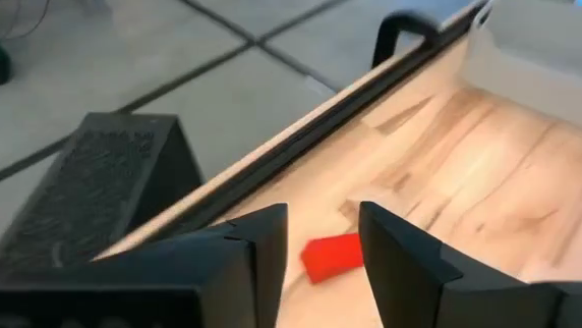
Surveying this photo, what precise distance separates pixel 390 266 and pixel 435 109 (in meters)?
0.38

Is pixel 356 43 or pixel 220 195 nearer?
pixel 220 195

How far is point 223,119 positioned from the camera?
163.7 centimetres

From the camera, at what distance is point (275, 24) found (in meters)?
2.18

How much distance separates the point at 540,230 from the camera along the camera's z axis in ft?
1.00

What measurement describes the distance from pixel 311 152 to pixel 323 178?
0.127 feet

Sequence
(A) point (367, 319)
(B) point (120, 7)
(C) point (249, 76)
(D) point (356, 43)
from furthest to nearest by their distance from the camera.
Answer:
(B) point (120, 7) → (D) point (356, 43) → (C) point (249, 76) → (A) point (367, 319)

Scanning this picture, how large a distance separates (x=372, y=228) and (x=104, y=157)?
0.79 m

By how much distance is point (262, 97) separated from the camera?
1727 mm

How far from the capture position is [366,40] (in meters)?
2.01

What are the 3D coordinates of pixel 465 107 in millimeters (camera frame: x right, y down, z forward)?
(220, -71, 412)

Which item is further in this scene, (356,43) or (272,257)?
(356,43)

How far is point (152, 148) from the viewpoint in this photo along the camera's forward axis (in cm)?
75.6

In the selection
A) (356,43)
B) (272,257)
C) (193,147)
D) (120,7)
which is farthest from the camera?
(120,7)

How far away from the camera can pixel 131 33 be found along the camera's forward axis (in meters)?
2.22

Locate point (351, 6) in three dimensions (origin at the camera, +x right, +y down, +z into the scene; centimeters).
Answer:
(42.5, -110.4, 229.1)

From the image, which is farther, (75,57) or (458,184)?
(75,57)

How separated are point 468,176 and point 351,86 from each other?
17.8 centimetres

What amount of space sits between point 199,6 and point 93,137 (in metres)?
1.96

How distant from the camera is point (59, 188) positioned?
69.9 cm

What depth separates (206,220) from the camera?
0.32 metres

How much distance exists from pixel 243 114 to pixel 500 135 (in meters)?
1.38

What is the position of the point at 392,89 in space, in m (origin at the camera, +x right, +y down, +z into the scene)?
(0.136, -0.100, 0.440)
